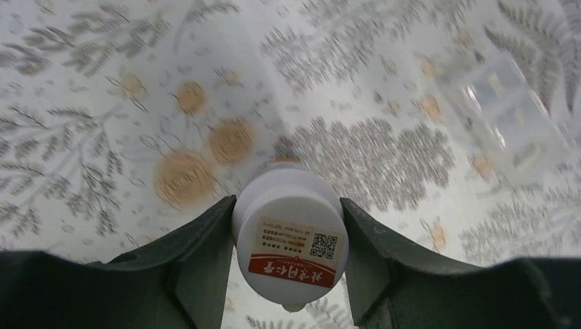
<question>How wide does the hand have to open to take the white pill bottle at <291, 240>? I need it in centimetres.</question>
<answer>4.9 centimetres</answer>
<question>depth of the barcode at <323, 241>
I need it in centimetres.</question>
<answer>10.2 centimetres</answer>
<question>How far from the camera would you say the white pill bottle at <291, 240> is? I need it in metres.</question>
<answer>0.101 metres</answer>
